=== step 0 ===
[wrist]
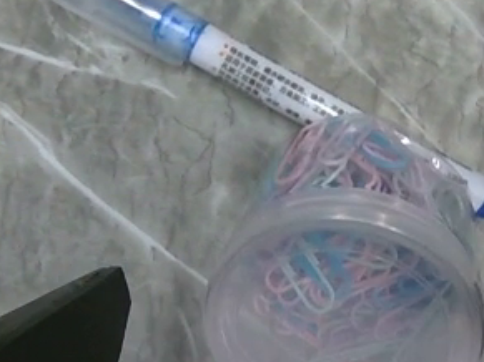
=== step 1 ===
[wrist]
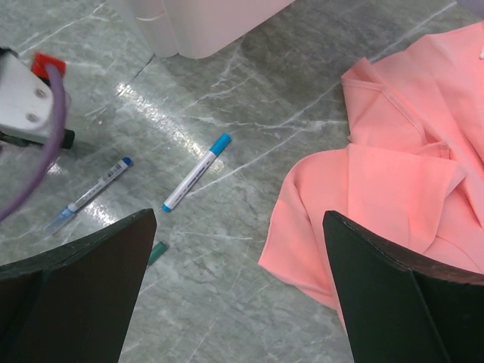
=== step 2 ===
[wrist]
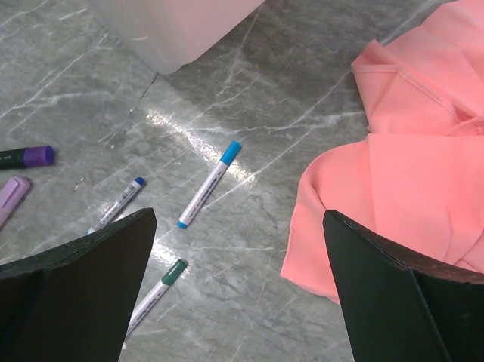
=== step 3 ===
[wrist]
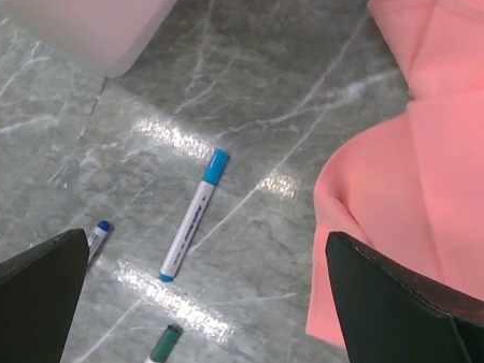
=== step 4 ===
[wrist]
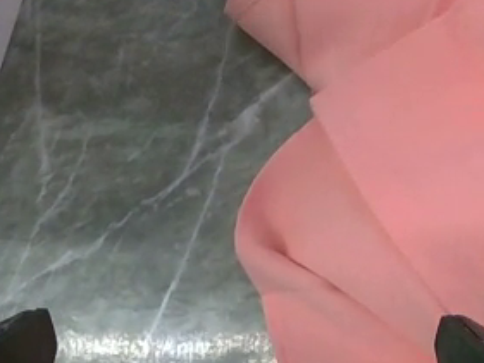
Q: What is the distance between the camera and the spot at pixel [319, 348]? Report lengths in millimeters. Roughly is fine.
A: 334 mm
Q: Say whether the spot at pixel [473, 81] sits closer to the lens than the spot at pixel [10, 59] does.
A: Yes
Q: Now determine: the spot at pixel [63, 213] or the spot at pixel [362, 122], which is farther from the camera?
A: The spot at pixel [63, 213]
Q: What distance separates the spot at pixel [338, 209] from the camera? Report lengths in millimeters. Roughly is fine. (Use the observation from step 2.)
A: 308 mm
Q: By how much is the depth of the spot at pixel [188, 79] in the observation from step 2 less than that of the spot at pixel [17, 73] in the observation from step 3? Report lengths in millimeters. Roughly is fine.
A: 63 mm
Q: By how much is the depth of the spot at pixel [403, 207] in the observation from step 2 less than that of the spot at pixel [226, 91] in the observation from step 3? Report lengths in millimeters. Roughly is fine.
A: 100 mm
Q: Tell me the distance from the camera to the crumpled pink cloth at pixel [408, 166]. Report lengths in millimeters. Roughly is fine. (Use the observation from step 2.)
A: 299 mm
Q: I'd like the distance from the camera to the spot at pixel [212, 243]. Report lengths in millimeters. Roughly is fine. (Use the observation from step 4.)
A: 392 mm
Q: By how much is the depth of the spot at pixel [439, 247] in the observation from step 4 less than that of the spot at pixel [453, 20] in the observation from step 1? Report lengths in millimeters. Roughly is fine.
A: 124 mm
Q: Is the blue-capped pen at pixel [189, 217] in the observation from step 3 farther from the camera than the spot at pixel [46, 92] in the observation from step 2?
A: No
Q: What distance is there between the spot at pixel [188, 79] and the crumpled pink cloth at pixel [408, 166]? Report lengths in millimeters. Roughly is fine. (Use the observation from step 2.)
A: 286 mm
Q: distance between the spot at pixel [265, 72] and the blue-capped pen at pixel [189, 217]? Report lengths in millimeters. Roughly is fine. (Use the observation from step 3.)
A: 142 mm
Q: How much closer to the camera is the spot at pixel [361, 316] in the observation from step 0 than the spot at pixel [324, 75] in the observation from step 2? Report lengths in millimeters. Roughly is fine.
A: 229 mm
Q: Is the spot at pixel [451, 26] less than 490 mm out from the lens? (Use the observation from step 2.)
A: Yes
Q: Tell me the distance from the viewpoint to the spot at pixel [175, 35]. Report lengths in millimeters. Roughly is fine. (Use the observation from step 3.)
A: 406 mm
